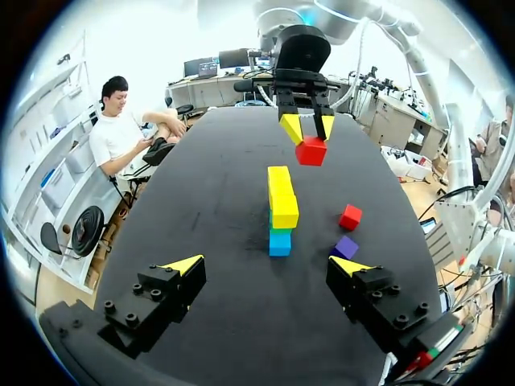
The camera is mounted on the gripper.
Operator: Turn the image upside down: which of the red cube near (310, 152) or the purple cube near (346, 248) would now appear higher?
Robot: the purple cube
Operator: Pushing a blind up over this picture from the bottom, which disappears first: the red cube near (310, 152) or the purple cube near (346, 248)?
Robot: the purple cube
